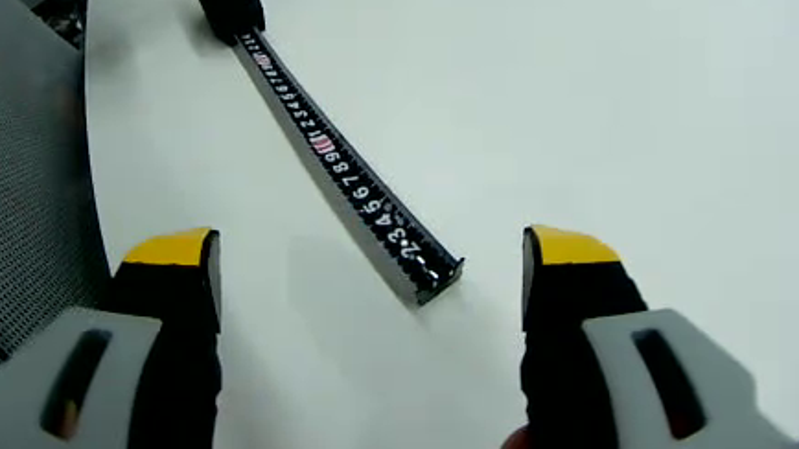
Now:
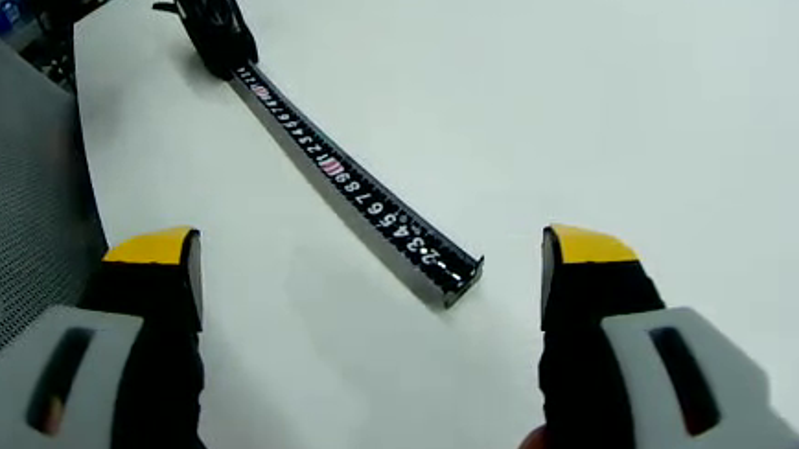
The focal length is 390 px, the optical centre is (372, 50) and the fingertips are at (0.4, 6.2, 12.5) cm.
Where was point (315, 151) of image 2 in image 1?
[308, 127]
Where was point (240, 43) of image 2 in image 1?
[247, 9]
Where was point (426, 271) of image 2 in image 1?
[403, 265]
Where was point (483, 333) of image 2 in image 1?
[464, 333]
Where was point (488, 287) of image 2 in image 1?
[467, 287]
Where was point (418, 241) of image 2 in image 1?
[400, 233]
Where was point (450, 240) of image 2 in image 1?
[432, 235]
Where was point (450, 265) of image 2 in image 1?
[428, 261]
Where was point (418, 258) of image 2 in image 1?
[398, 250]
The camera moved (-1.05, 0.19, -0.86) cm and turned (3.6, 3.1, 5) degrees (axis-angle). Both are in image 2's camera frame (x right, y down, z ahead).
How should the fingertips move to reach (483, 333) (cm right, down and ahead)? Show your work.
In image 1: (464, 333)
Lens distortion: too large to triangulate
Depth ~ 13.4 cm
Right of the camera ~ 4.9 cm
Down from the camera ~ 12.6 cm
Offset = (right, down, depth) - fingertips = (4.9, 12.6, 13.4) - (0.4, 6.2, 12.5) = (4.5, 6.4, 0.9) cm
Between the fingers? no
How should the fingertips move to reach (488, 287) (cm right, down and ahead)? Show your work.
In image 1: (467, 287)
Lens distortion: too large to triangulate
Depth ~ 15.3 cm
Right of the camera ~ 5.5 cm
Down from the camera ~ 11.2 cm
Offset = (right, down, depth) - fingertips = (5.5, 11.2, 15.3) - (0.4, 6.2, 12.5) = (5.1, 5.0, 2.8) cm
Between the fingers? no
